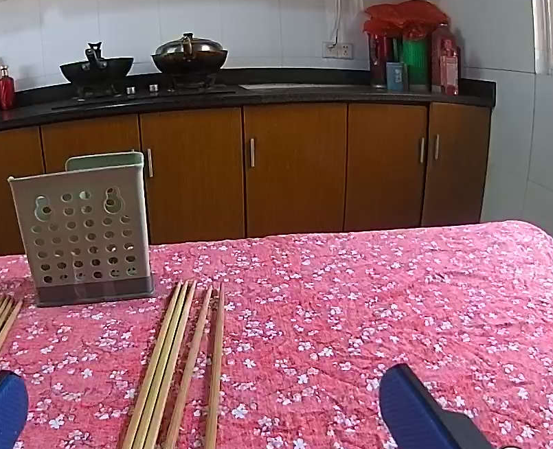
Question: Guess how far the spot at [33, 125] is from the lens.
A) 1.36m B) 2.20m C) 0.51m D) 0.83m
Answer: A

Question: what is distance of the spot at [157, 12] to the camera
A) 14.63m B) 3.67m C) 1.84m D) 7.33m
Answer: C

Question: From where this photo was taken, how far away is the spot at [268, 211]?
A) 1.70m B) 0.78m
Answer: A

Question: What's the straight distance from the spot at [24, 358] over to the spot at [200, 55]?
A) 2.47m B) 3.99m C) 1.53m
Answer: C

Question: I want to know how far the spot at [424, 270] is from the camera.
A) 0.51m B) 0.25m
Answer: A

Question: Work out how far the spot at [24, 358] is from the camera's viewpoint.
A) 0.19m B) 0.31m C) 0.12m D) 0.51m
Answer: B

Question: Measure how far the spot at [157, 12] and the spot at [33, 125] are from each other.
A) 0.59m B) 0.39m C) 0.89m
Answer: C

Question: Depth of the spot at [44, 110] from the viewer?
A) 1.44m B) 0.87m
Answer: A

